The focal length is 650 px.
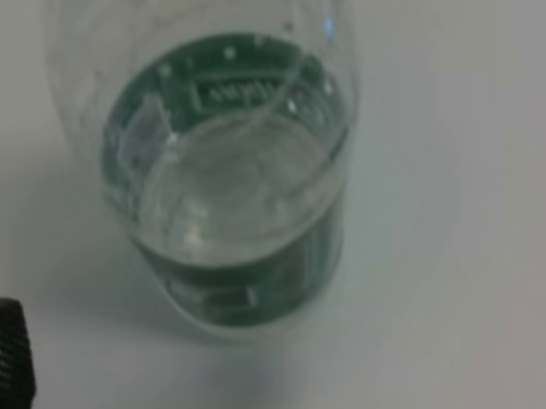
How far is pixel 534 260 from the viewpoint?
0.19m

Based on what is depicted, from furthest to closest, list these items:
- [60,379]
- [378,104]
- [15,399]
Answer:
[378,104] → [60,379] → [15,399]

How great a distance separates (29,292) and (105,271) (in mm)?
22

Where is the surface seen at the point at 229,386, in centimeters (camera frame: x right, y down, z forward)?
(-1.2, 4.8, 17.5)

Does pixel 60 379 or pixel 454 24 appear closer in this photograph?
pixel 60 379

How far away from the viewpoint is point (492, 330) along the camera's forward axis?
182 mm

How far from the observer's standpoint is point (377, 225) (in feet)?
0.66

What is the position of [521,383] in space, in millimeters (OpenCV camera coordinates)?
(65, 47, 175)

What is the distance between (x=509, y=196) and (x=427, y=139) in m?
0.03

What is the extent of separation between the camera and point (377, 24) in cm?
24.4

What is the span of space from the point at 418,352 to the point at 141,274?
0.268 feet

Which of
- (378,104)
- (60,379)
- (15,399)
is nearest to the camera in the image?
(15,399)

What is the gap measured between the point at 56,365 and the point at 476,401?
0.11 metres

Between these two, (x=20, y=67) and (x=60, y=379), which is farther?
(x=20, y=67)

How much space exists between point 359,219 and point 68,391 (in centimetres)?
9.6

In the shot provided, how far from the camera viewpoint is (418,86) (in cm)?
22.8

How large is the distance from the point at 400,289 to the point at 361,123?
59 millimetres

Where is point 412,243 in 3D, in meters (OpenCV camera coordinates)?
(0.041, 0.012, 0.197)

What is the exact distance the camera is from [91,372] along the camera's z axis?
6.95 inches

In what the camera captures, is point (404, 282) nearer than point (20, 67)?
Yes

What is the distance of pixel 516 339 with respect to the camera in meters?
0.18

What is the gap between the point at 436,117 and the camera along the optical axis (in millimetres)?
222

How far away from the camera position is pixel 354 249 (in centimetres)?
19.6
